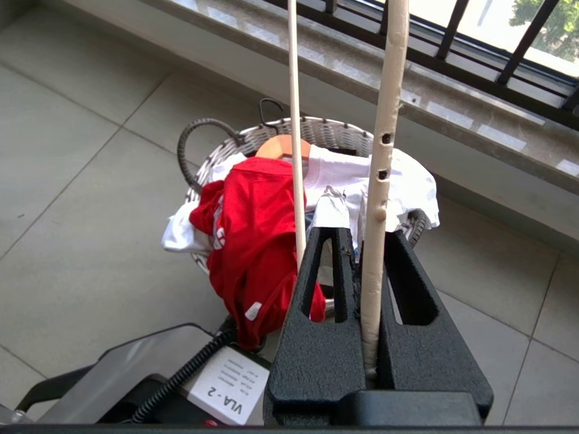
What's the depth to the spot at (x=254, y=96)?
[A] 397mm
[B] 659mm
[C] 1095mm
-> C
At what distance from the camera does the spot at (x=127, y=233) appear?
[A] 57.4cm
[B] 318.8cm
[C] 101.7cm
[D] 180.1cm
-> C
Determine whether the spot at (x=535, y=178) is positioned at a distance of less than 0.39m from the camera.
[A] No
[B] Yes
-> A
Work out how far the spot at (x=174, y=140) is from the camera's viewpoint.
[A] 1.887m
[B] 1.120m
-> B
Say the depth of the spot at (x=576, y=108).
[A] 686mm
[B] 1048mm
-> A
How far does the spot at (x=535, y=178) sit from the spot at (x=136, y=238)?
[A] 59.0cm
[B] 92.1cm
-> B
